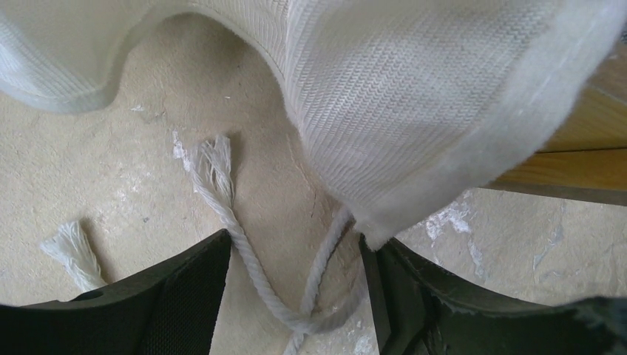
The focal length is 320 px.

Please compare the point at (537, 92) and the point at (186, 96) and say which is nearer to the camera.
the point at (537, 92)
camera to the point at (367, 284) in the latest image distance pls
154 millimeters
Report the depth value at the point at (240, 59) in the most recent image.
149 millimeters
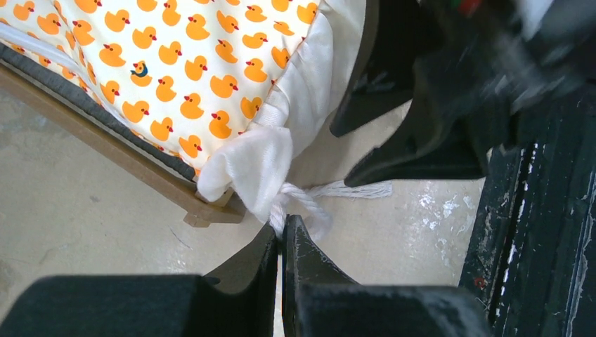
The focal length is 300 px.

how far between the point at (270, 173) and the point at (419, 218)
200 millimeters
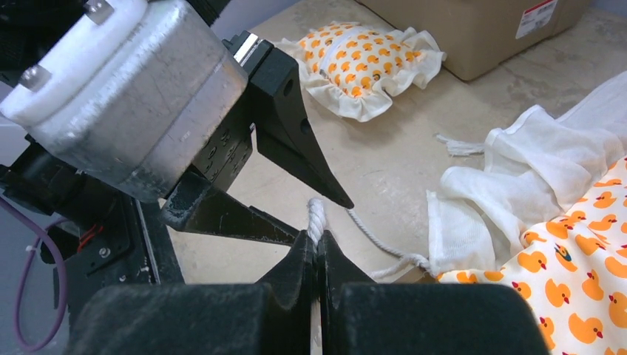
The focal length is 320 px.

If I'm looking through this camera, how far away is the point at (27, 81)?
60 millimeters
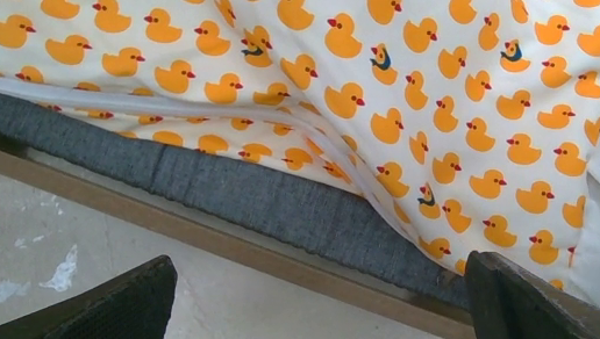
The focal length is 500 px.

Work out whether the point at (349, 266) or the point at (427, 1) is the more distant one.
the point at (349, 266)
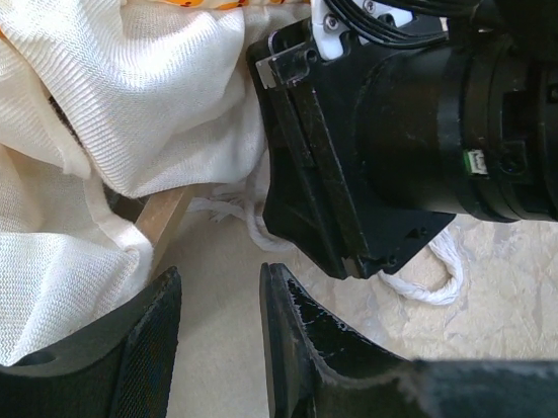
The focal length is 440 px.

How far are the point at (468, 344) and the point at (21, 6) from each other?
280 millimeters
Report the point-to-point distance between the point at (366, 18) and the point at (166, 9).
63 millimeters
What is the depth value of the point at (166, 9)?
128 millimeters
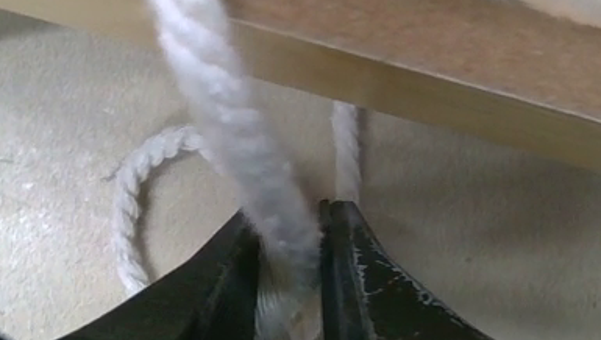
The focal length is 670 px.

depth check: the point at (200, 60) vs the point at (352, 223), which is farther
the point at (352, 223)
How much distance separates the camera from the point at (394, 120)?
162 millimeters
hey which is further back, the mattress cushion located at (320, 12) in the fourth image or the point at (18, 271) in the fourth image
the point at (18, 271) in the fourth image
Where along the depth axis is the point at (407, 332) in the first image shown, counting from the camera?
90 millimeters
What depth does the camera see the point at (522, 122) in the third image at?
280 millimeters
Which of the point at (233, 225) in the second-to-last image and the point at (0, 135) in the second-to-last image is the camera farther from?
the point at (233, 225) in the second-to-last image
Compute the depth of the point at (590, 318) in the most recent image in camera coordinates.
166 millimeters
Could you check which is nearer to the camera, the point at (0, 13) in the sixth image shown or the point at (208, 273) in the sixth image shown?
the point at (208, 273) in the sixth image shown
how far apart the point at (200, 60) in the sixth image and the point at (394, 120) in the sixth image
102 millimeters
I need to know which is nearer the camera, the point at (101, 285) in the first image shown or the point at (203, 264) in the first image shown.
the point at (203, 264) in the first image shown
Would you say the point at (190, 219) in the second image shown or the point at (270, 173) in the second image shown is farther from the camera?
the point at (190, 219) in the second image shown
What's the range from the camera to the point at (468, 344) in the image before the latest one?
272 millimeters
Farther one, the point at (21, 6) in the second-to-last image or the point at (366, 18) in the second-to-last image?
the point at (366, 18) in the second-to-last image
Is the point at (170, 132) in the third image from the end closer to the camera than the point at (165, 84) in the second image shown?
nope
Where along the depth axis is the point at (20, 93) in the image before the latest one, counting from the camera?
107 millimeters
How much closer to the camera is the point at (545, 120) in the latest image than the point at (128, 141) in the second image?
169 millimeters
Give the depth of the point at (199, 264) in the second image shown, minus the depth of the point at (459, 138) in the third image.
-116 millimeters
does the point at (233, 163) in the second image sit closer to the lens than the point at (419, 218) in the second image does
yep
